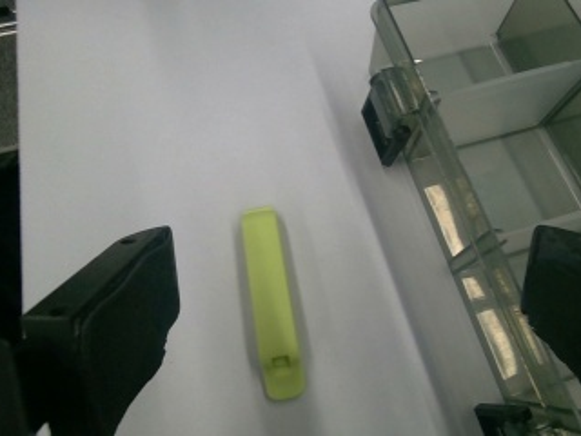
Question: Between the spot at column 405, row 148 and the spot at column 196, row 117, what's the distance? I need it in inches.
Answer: ~3.5 in

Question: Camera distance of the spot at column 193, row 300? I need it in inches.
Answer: ~5.8 in

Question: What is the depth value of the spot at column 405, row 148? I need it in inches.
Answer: ~5.9 in

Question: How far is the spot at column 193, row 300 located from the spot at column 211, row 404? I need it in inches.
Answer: ~1.4 in

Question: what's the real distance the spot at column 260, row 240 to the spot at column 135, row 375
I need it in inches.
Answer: ~2.9 in

